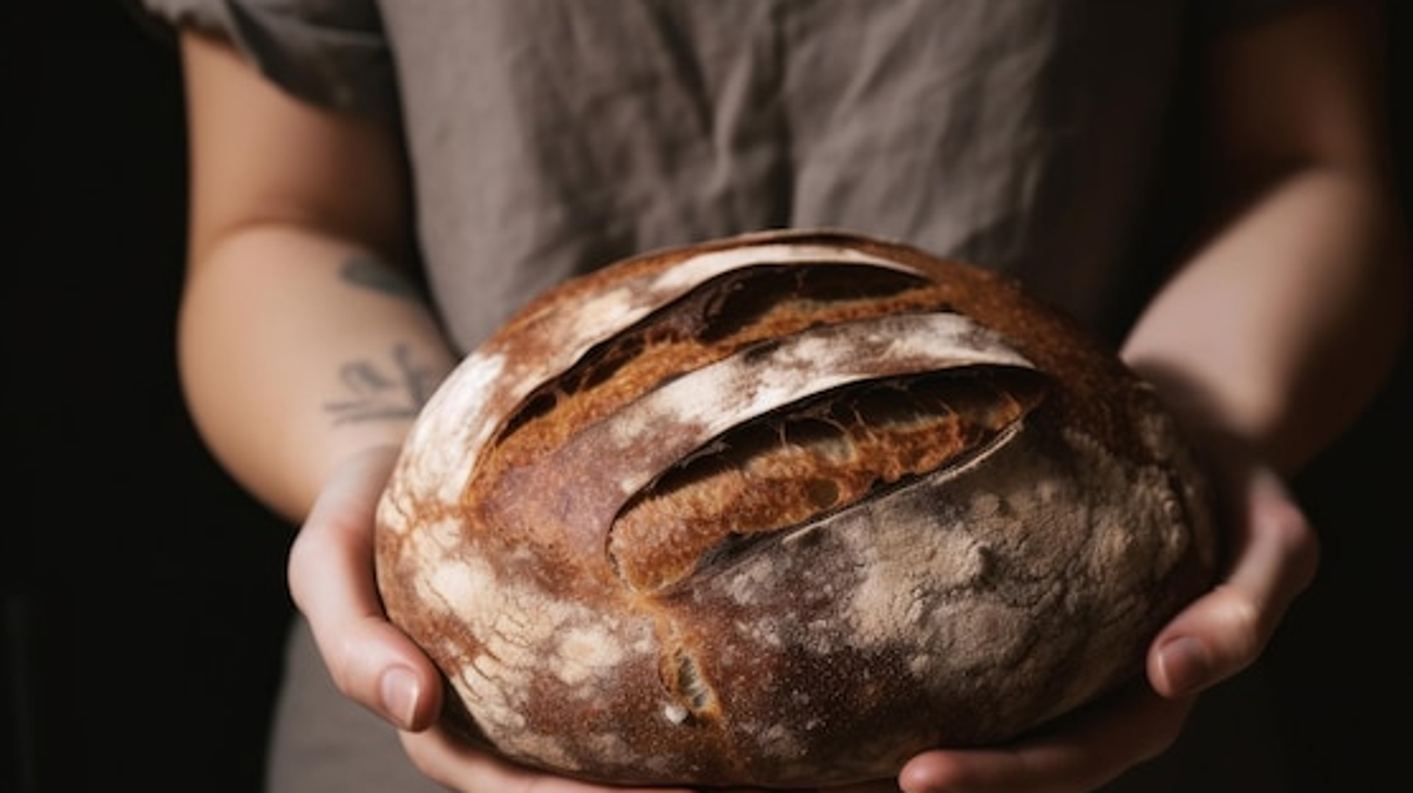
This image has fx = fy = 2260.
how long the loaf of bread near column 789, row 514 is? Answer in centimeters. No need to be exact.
24
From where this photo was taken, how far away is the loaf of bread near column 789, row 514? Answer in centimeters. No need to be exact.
64
